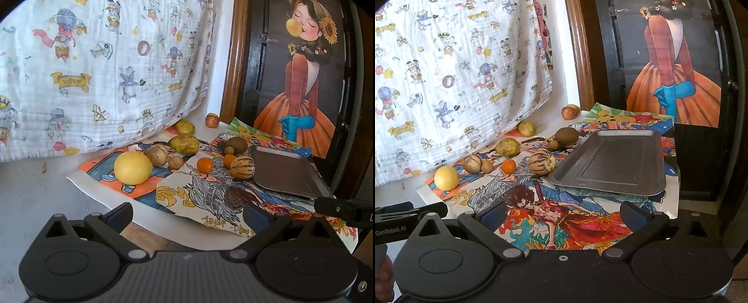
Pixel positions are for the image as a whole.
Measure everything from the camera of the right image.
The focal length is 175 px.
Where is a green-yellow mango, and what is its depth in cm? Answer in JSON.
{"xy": [507, 146], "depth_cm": 42.8}
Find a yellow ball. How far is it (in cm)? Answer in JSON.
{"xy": [446, 177], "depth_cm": 30.6}
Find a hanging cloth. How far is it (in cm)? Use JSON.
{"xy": [457, 70], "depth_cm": 35.0}
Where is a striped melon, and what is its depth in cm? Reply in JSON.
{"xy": [473, 163], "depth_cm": 37.1}
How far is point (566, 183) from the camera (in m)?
0.301
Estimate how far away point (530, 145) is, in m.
0.519
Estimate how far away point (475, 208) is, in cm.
24.9
